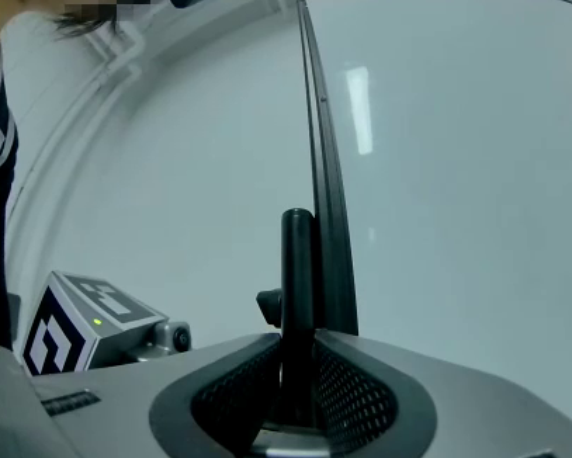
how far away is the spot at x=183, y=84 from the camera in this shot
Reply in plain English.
119.7 cm, roughly.
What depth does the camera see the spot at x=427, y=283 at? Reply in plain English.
It's 37.7 cm away.
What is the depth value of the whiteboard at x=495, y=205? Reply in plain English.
I'd estimate 34.4 cm.
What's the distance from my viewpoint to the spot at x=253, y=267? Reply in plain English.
That's 56.9 cm.
